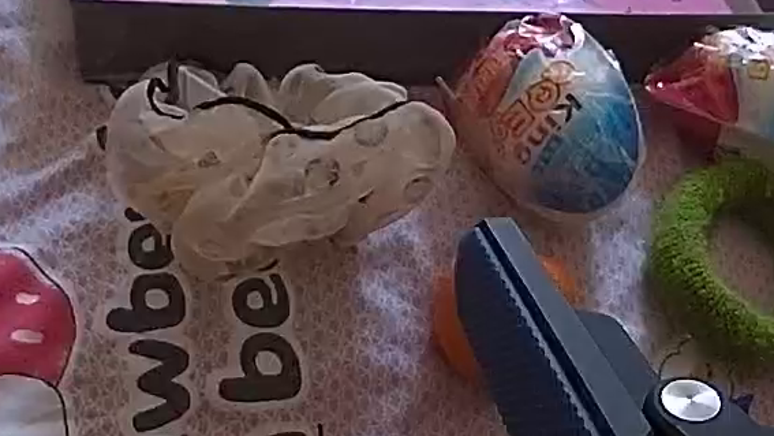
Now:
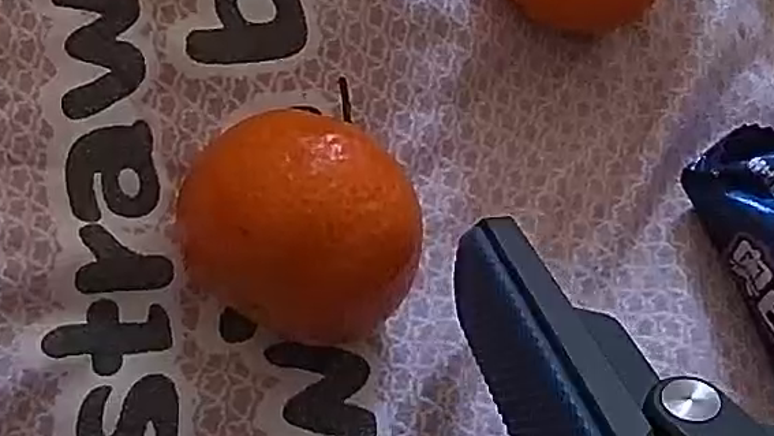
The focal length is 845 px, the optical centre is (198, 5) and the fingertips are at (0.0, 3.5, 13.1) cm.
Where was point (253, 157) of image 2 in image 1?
out of view
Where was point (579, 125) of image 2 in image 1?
out of view
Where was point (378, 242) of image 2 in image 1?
out of view
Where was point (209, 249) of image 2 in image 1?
out of view
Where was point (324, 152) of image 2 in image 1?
out of view
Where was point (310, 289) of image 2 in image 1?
out of view
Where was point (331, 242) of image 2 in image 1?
out of view
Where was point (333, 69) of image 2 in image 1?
[317, 408]
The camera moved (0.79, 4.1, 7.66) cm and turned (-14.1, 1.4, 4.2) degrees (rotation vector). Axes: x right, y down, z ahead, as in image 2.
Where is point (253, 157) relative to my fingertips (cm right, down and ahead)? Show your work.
Same point in image 1: out of view, so can't triangulate
Depth by eye ~ 12.2 cm
Right of the camera = (x - centre x) * depth / focal length = (253 - 198) * 12.2 / 845 = 0.8 cm
Down from the camera = (y - centre y) * depth / focal length = (157 - 5) * 12.2 / 845 = 2.2 cm
From the fingertips = (right, down, depth) - fingertips = (0.8, 2.2, 12.2) - (0.0, 3.5, 13.1) = (0.8, -1.3, -0.9) cm
Between the fingers? maybe
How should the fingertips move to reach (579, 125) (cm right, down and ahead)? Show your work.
Same point in image 1: out of view, so can't triangulate
Depth by eye ~ 15.0 cm
Right of the camera ~ 7.3 cm
Down from the camera ~ 2.3 cm
From the fingertips = (right, down, depth) - fingertips = (7.3, 2.3, 15.0) - (0.0, 3.5, 13.1) = (7.3, -1.2, 1.9) cm
Between the fingers? no
